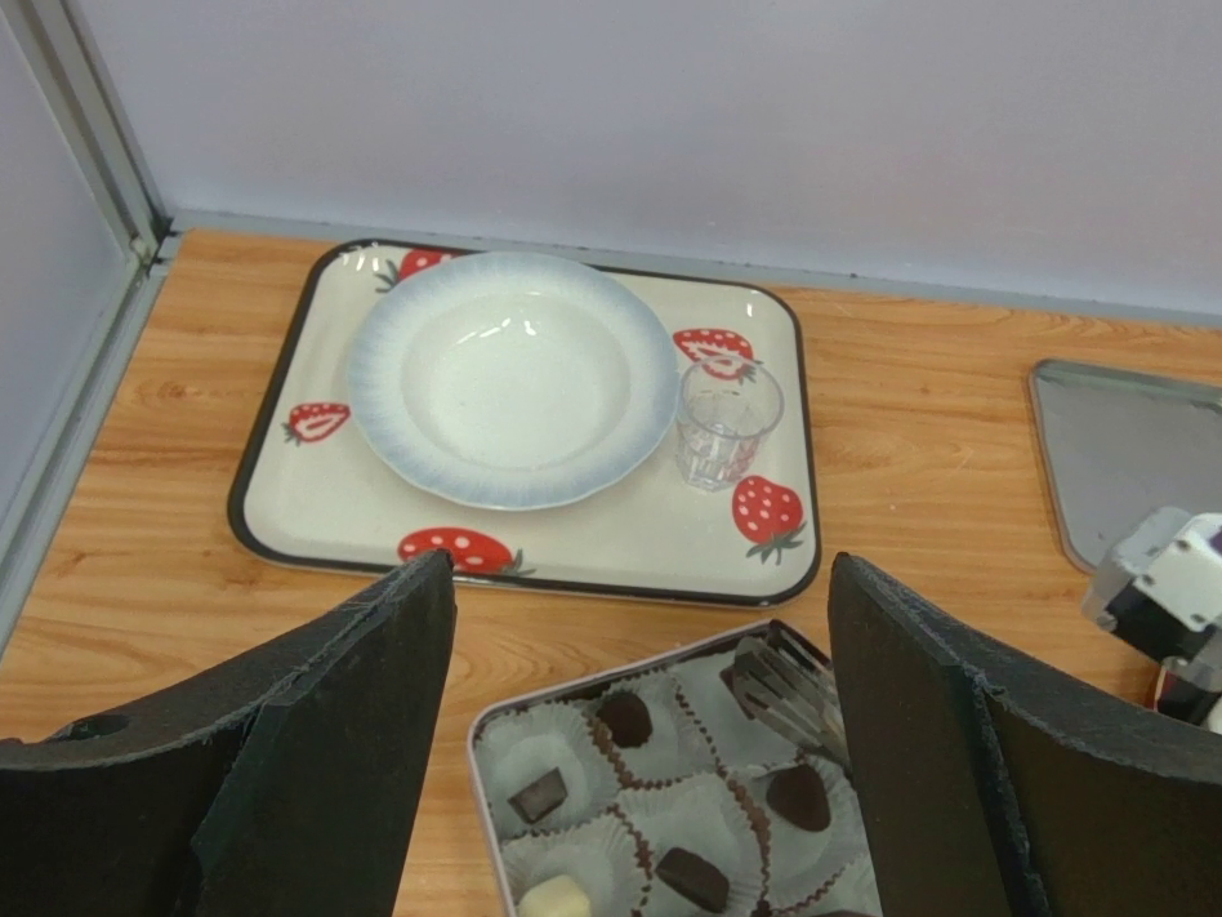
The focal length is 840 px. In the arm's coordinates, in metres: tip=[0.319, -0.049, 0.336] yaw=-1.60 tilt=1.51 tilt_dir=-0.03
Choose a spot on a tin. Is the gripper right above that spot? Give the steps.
Tin: at (477, 746)
Spot straight below the gripper: (557, 885)
Error right in the image ~ -0.045 m
Error up in the image ~ 0.064 m
Image right, in the arm's axes = (cos(yaw), sin(yaw)) = (cos(-1.60), sin(-1.60)) = (-0.029, -1.000)
Image up, in the arm's axes = (-sin(yaw), cos(yaw)) = (1.000, -0.029)
Move = error right * image right + error up * image up = -0.045 * (-0.029, -1.000) + 0.064 * (1.000, -0.029) = (0.065, 0.043) m
Goal = tip + move = (0.319, -0.049) + (0.065, 0.043) = (0.384, -0.006) m
Distance to move = sqrt(0.065**2 + 0.043**2) = 0.078 m
Lined up (within 0.02 m)? 0.078 >= 0.02, so no
